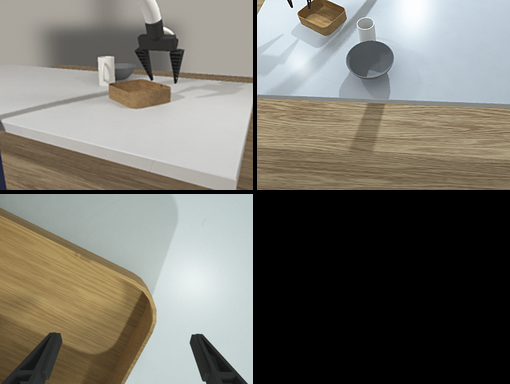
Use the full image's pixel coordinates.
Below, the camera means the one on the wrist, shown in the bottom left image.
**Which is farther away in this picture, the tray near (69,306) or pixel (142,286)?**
The tray near (69,306), by depth.

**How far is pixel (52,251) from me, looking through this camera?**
Somewhere near 16.5 centimeters.

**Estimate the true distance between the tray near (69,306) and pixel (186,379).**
Around 13.2 centimeters, point to point.

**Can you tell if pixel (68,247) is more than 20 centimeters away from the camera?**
No.

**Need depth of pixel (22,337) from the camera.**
It's roughly 18.1 centimeters from the lens.

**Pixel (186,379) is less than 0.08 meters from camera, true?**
No.

